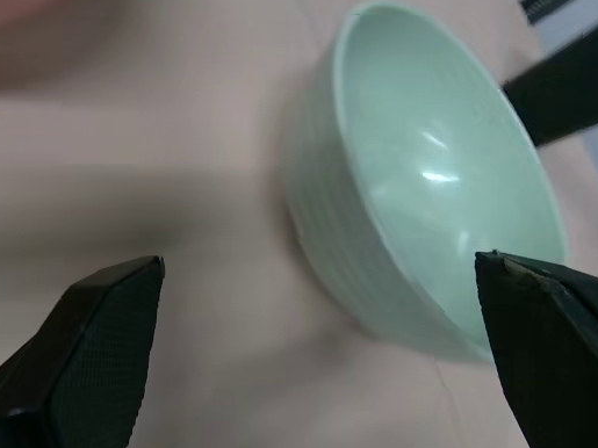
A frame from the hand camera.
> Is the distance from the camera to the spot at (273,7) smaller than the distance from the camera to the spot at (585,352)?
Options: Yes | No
No
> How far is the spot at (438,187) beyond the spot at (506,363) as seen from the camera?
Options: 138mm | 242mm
138mm
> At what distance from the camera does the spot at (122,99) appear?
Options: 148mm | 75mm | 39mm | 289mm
148mm
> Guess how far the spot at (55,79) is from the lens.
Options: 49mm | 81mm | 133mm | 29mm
133mm
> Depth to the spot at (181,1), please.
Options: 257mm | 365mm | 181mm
181mm
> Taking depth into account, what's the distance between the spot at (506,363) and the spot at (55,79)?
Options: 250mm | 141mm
141mm
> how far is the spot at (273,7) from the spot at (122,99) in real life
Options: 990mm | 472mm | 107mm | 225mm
107mm
